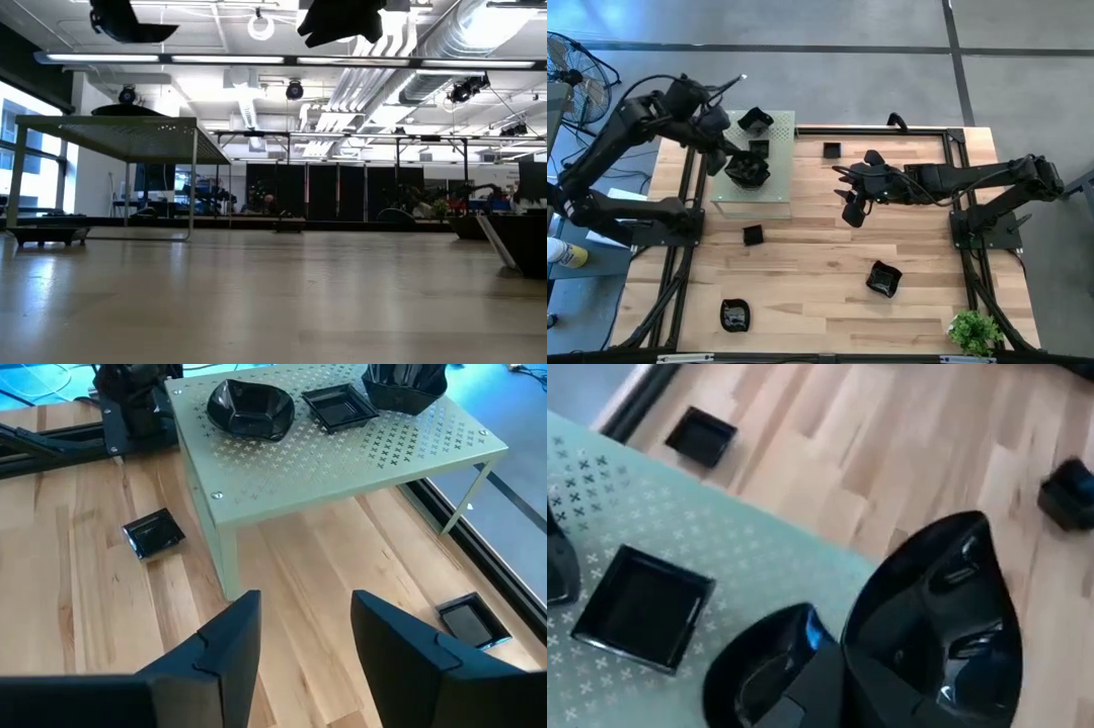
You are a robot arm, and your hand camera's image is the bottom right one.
Query: The round bowl @ <763, 674> vs the leaf-shaped dish @ <945, 617>, which is nearer the lens?
Result: leaf-shaped dish
Query: Does the tiny square @ <643, 606> measure less than 100 mm from side to side? Return a boolean.
Result: True
Query: How long would a straight line from the tiny square @ <643, 606> to the leaf-shaped dish @ <945, 617> be (millimetres)? Number only.
Result: 187
